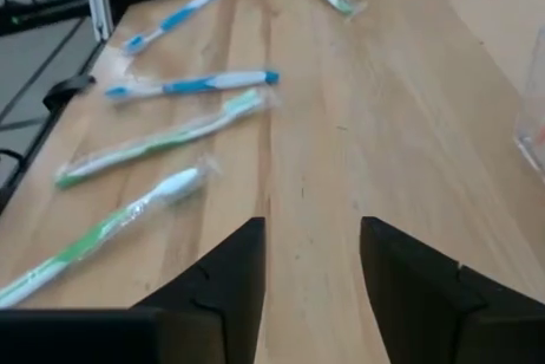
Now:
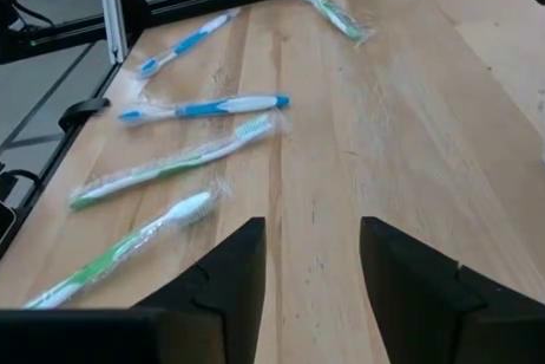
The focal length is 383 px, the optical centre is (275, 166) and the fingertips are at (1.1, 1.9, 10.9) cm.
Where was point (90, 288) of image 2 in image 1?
[76, 267]
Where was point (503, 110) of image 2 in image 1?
[494, 84]
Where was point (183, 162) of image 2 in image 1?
[170, 138]
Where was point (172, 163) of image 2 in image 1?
[160, 140]
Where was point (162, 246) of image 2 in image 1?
[149, 223]
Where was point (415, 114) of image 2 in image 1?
[407, 88]
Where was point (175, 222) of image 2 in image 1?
[162, 199]
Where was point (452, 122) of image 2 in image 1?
[443, 96]
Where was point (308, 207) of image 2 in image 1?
[298, 183]
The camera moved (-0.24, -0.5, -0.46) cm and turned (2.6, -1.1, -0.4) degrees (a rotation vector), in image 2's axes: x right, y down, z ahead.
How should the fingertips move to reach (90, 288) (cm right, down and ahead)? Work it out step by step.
Same point in image 1: (76, 267)
Lens distortion: small
Corrected for the turn = (76, 267) rotated by (-2.6, 1.1, 0.4) degrees = (82, 283)
Disparity in x = 82 - 90 = -8 px, too small to triangulate
Depth ≈ 25.7 cm
Right of the camera ≈ -12.6 cm
Down from the camera ≈ 8.3 cm
Offset = (right, down, depth) - fingertips = (-12.6, 8.3, 25.7) - (1.1, 1.9, 10.9) = (-13.7, 6.4, 14.8) cm
Between the fingers? no
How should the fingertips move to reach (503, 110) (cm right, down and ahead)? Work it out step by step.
Same point in image 1: (494, 84)
Lens distortion: small
Corrected for the turn = (494, 84) rotated by (-2.6, 1.1, 0.4) degrees = (502, 103)
Disparity in y = 103 - 110 = -7 px, too small to triangulate
Depth ≈ 29.3 cm
Right of the camera ≈ 17.6 cm
Down from the camera ≈ -4.3 cm
Offset = (right, down, depth) - fingertips = (17.6, -4.3, 29.3) - (1.1, 1.9, 10.9) = (16.5, -6.2, 18.4) cm
Between the fingers? no
